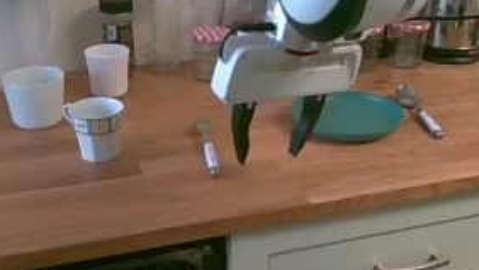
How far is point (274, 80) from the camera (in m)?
0.817
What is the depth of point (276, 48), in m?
0.793
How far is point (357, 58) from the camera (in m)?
0.856
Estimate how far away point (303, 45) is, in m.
0.781
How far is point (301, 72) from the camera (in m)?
0.831
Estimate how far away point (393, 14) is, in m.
0.686
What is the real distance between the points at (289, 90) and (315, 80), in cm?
3.8
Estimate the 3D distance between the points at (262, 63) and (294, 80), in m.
0.057
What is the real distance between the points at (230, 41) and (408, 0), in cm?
20.0
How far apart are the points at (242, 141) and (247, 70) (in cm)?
10.9
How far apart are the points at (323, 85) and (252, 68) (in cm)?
11.5
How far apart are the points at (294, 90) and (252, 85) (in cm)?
6.6
